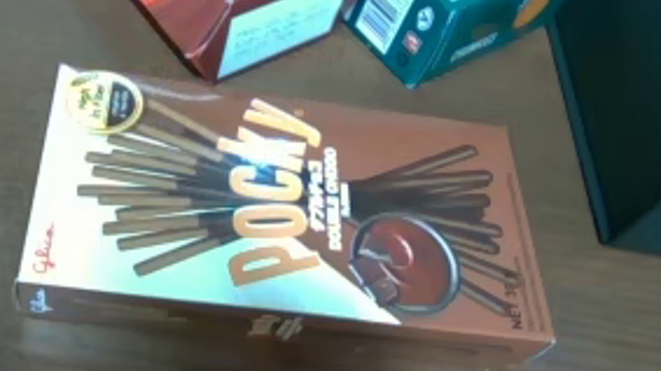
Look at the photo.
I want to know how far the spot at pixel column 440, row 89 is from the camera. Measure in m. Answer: 0.298 m.
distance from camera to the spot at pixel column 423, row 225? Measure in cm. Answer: 22.1 cm.
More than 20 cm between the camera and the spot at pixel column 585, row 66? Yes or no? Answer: Yes.
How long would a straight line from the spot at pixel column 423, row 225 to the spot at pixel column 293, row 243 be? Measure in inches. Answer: 1.6 in.
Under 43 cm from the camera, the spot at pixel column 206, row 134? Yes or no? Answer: Yes.
